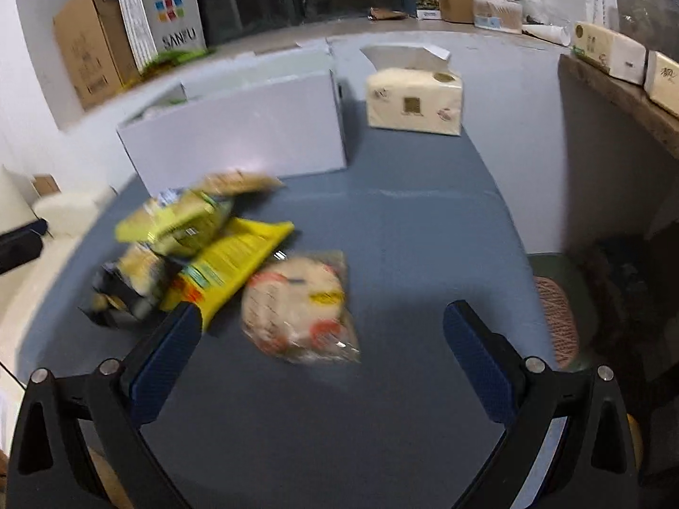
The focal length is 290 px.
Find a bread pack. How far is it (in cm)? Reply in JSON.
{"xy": [299, 308], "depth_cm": 19.0}
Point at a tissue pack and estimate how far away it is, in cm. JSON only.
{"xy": [415, 102], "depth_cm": 35.0}
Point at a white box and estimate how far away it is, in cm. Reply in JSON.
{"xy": [239, 130], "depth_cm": 30.9}
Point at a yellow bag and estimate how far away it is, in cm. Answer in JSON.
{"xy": [225, 268], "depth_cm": 23.1}
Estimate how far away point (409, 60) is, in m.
0.34
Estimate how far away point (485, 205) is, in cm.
25.7
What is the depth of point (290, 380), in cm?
17.2
